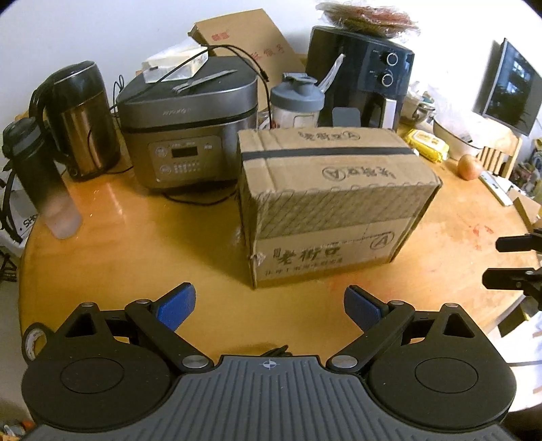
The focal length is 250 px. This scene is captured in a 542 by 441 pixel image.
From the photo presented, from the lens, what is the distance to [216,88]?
290mm

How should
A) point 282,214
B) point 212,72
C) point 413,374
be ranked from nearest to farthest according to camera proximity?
1. point 413,374
2. point 282,214
3. point 212,72

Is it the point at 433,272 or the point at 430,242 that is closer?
the point at 433,272

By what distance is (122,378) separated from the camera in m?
0.047

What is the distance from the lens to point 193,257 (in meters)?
0.346

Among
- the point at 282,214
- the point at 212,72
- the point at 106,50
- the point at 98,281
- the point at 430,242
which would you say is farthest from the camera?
the point at 106,50

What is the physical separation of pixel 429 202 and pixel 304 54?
74.4cm

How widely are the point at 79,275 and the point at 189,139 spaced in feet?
0.889

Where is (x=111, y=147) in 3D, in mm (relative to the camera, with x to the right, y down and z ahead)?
(-351, -182, 460)

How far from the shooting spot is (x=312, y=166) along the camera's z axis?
0.764 feet

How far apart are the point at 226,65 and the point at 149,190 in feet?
0.879

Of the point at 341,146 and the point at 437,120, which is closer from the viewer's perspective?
the point at 341,146

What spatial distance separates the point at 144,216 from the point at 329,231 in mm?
307

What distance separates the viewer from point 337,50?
441 mm

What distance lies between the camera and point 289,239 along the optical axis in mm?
251

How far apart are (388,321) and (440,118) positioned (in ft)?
2.558

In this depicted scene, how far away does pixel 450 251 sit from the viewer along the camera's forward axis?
1.223 feet

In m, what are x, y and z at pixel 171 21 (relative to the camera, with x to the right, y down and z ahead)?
(-0.333, -0.709, 0.596)

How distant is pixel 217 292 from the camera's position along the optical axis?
313 mm

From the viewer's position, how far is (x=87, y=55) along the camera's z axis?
0.550 meters

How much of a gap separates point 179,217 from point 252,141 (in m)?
0.199

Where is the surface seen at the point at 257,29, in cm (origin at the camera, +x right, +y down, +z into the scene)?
(-3.3, -58.1, 56.6)

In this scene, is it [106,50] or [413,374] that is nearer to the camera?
[413,374]
